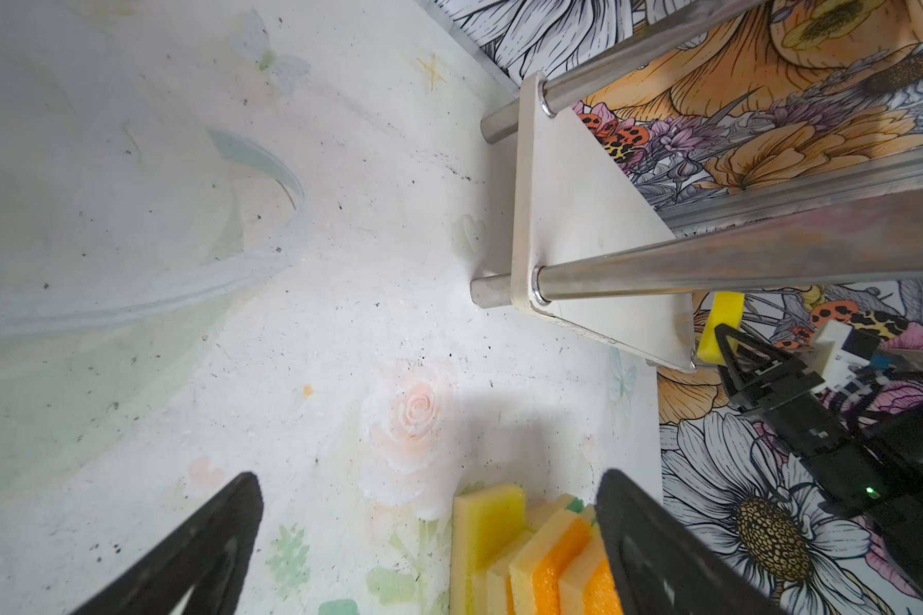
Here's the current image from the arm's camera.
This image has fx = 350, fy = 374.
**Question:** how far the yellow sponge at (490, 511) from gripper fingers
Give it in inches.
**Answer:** around 8.0 in

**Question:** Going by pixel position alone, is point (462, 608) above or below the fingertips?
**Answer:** below

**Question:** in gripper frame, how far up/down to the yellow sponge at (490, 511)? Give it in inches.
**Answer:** down 6.6 in

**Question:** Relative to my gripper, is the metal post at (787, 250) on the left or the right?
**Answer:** right

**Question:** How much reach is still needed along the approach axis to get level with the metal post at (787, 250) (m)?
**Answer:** around 0.092 m

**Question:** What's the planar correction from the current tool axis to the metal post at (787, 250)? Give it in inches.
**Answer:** right 6.6 in; up 1.3 in

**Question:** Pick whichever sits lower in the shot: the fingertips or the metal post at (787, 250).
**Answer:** the fingertips

